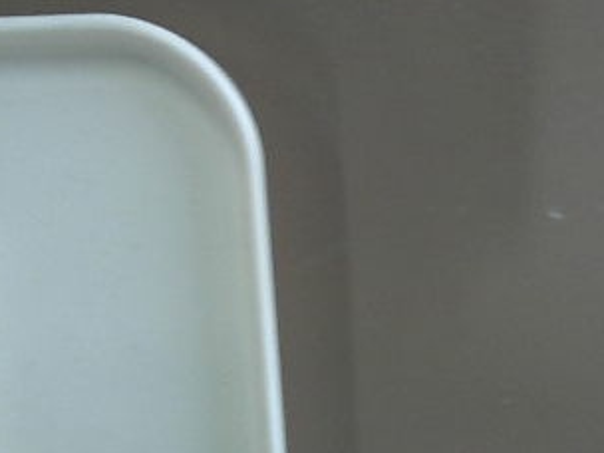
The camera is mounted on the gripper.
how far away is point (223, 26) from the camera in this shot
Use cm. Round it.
21 cm

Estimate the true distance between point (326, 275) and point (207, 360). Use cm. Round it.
4 cm

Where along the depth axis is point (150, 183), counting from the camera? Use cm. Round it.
22 cm

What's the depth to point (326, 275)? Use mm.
221 mm

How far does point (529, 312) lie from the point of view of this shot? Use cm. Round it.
22 cm

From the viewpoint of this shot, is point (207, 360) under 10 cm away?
no

